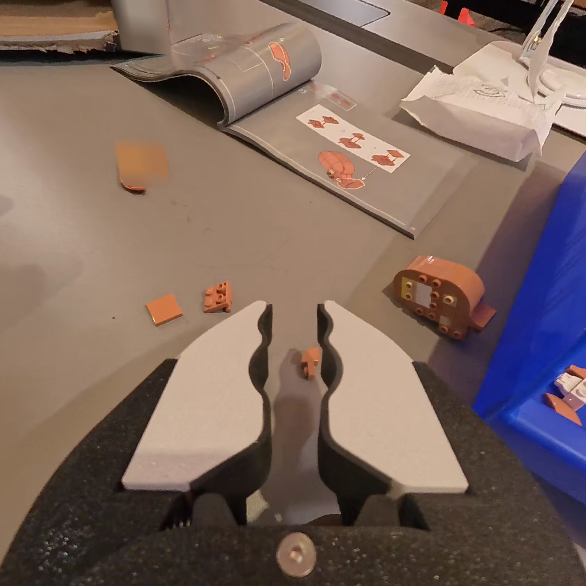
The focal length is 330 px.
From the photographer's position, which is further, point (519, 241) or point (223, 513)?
point (519, 241)

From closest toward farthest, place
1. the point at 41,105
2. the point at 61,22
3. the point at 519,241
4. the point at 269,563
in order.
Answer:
the point at 269,563 → the point at 519,241 → the point at 41,105 → the point at 61,22

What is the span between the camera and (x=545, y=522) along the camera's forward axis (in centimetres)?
5.3

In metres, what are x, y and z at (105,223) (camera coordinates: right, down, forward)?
(-0.127, -0.044, 0.230)

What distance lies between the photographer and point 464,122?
30.7 centimetres

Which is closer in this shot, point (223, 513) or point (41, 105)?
point (223, 513)

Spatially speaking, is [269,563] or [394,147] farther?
[394,147]

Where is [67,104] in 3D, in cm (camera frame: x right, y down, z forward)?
(-19.8, -16.1, 31.1)

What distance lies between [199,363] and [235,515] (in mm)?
86

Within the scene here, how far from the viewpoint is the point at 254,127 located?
301mm

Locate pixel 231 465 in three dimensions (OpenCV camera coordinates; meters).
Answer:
(-0.013, 0.036, 0.063)

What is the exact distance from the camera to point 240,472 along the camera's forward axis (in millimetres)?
65

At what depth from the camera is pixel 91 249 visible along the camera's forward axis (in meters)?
0.22

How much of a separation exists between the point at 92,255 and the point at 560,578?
0.809 ft

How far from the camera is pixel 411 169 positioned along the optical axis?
29.1 centimetres

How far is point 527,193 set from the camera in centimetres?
28.8

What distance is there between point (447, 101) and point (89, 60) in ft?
1.14

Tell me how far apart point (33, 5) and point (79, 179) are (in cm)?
32.1

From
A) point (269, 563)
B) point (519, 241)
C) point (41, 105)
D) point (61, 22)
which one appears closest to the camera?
point (269, 563)

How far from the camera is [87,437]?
0.07 metres

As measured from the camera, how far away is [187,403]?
77 mm

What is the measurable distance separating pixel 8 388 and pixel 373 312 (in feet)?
0.65

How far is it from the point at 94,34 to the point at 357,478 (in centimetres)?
43.7
